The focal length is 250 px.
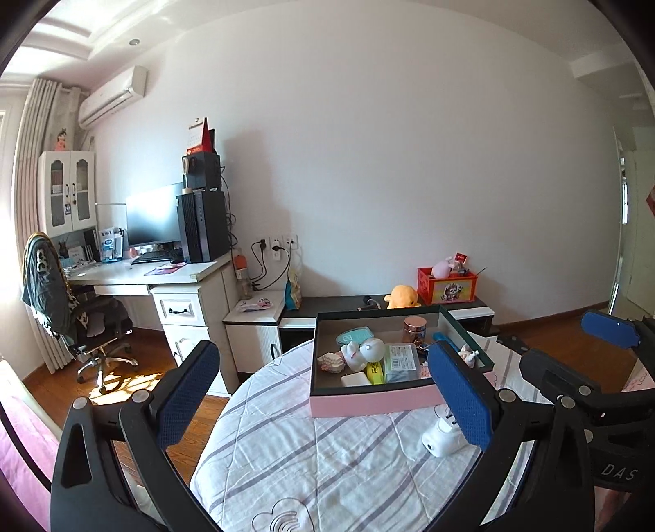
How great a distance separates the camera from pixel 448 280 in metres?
1.296

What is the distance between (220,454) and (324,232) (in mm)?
1333

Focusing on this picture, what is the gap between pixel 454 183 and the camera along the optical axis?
4.461 ft

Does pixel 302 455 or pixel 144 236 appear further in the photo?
pixel 144 236

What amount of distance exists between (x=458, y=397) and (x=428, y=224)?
152.3 centimetres

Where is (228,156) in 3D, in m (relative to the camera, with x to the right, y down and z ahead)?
(-0.582, -0.702, 1.392)

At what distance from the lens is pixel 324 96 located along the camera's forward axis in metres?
1.275

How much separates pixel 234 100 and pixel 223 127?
20.1 cm

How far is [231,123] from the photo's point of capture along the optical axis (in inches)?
52.62

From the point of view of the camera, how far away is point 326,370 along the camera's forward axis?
0.402 m

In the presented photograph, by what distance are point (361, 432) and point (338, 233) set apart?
1274 mm

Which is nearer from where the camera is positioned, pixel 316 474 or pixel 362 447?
pixel 316 474

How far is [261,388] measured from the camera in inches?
14.82

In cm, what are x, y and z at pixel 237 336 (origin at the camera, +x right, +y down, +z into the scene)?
(-45.0, 35.6, 125.9)

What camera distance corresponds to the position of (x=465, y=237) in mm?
1440

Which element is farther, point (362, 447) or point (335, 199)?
point (335, 199)

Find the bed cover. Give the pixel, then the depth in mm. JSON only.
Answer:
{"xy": [307, 450], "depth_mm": 259}

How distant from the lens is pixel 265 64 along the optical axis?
1.219 meters
